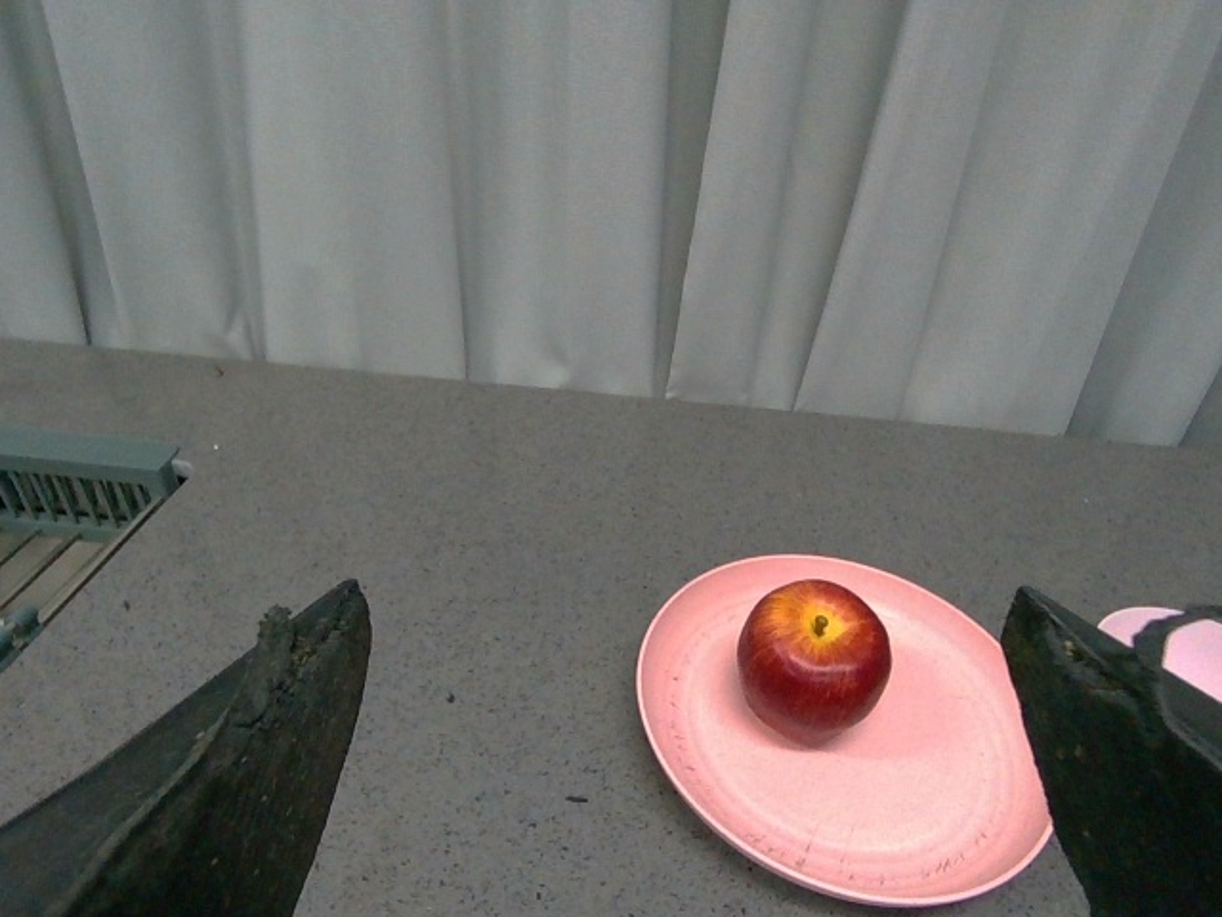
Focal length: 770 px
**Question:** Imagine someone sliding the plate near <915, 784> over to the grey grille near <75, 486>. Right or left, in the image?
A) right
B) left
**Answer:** B

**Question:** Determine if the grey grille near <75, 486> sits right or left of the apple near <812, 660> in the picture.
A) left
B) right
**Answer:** A

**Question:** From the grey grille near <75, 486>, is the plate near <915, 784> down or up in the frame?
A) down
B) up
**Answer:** A

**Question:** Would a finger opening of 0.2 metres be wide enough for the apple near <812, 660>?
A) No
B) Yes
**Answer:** B

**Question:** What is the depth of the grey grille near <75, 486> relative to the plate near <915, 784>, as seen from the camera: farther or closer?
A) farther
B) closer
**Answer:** A

